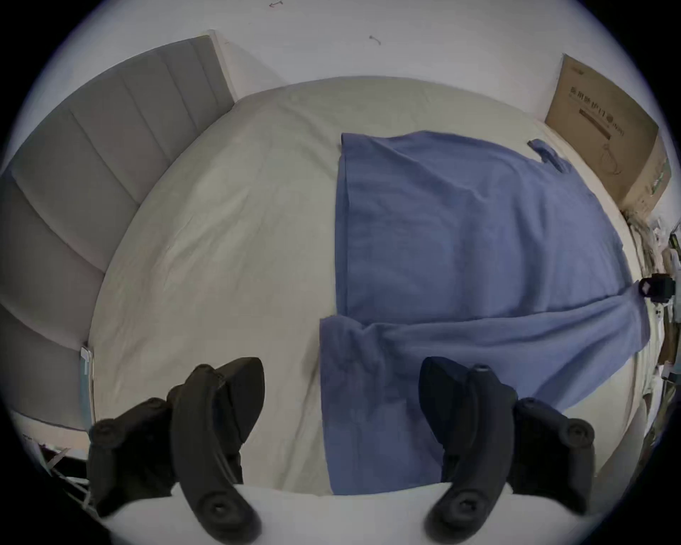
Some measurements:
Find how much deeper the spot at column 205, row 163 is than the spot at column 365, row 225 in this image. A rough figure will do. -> roughly 11 cm
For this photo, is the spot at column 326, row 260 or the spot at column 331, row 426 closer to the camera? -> the spot at column 331, row 426
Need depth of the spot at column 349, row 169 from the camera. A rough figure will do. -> roughly 22 cm
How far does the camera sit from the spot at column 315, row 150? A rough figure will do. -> roughly 24 cm
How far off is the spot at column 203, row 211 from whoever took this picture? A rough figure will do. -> roughly 21 cm
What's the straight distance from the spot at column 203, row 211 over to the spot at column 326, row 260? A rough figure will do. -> roughly 18 cm
